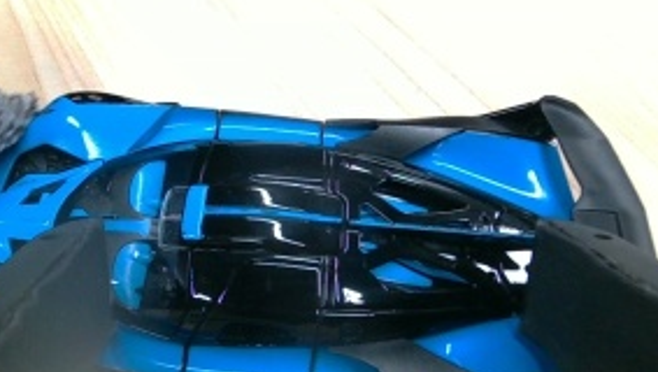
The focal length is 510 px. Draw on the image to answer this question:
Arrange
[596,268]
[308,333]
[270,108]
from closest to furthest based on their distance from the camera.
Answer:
[596,268] < [308,333] < [270,108]

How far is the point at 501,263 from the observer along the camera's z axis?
9.8 cm

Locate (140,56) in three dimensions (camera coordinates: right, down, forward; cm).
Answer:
(-5.9, -4.0, 15.5)

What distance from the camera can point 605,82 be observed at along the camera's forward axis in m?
0.169

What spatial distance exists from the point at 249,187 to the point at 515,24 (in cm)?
12.0

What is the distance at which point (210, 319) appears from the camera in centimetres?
9.3

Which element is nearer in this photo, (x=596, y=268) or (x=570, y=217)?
(x=596, y=268)

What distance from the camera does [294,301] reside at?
0.093 metres

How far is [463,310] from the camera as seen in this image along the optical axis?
9.8cm

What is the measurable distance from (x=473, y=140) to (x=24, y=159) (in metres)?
0.102

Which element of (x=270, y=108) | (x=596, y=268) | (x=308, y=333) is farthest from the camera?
(x=270, y=108)

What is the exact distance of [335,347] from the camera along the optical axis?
3.72 inches

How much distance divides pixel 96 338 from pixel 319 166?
54 mm

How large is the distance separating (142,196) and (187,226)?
1.7 centimetres

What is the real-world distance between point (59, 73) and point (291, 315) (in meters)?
0.111

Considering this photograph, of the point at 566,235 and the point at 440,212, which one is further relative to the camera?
the point at 440,212

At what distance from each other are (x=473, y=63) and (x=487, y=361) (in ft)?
0.347

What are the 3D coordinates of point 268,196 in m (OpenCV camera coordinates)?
(-0.012, 0.002, 0.097)

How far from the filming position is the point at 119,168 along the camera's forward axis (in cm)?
10.9

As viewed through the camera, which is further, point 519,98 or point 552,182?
point 519,98

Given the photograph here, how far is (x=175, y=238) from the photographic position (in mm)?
95

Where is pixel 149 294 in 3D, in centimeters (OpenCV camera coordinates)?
(-3.2, 1.9, 8.7)

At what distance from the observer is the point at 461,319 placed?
0.098m
